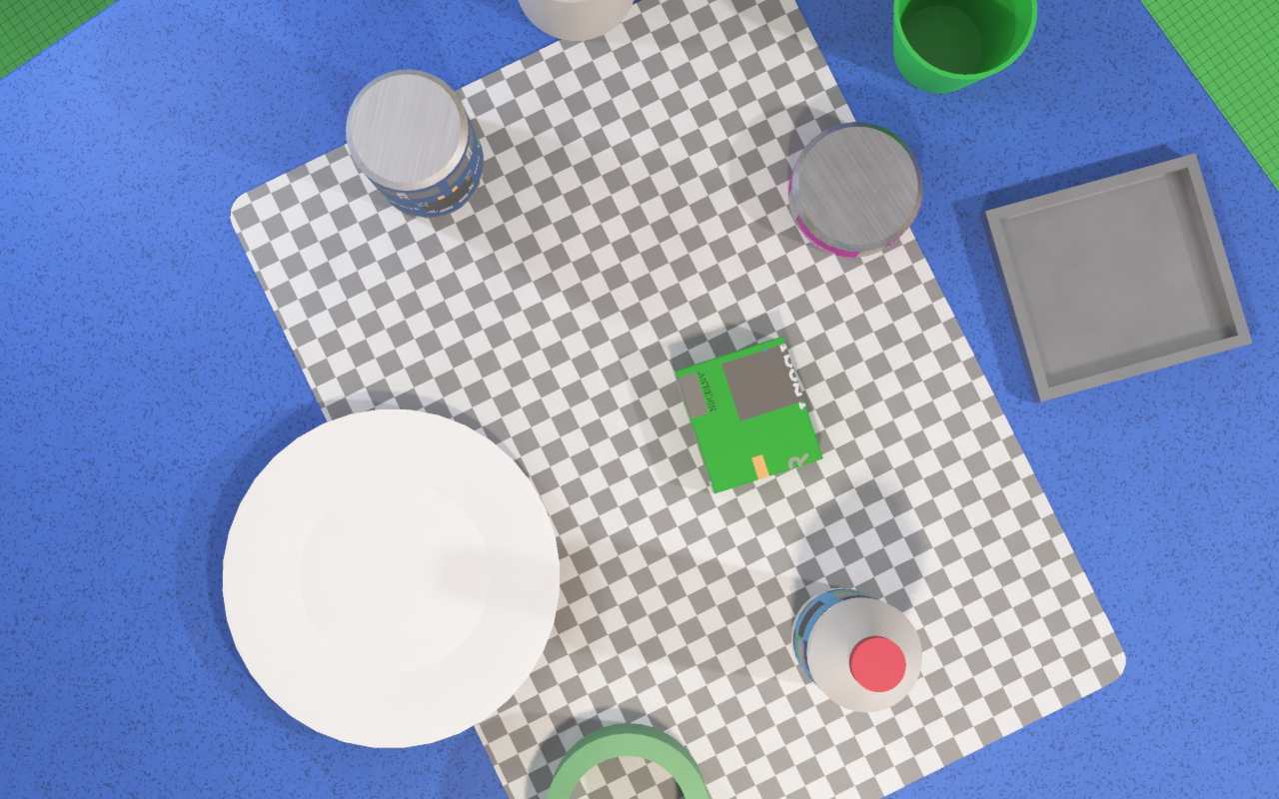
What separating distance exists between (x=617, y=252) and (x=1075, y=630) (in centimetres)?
39.1

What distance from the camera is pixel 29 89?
1125 mm

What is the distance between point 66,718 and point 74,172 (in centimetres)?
36.2

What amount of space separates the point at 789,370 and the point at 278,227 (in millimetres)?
352

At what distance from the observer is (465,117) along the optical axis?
1.014 meters

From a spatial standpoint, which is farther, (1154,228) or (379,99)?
(1154,228)

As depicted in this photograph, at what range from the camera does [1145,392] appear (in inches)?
43.78

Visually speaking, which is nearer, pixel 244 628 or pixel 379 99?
pixel 379 99

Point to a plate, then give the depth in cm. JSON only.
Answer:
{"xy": [391, 578], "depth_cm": 110.0}

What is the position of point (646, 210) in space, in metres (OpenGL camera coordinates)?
(0.005, 0.126, -1.118)

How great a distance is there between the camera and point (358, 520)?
110.2 cm

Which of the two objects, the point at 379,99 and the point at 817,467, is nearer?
the point at 379,99

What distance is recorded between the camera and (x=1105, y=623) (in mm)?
1102

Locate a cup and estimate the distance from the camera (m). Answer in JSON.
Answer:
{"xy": [958, 39], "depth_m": 1.122}

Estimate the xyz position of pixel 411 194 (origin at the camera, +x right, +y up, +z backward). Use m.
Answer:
(-0.139, 0.125, -1.025)

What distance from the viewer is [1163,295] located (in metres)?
1.113

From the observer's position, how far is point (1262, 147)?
1.987m

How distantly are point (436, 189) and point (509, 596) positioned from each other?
269 millimetres

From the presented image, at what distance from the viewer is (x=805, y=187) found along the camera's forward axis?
108.3cm
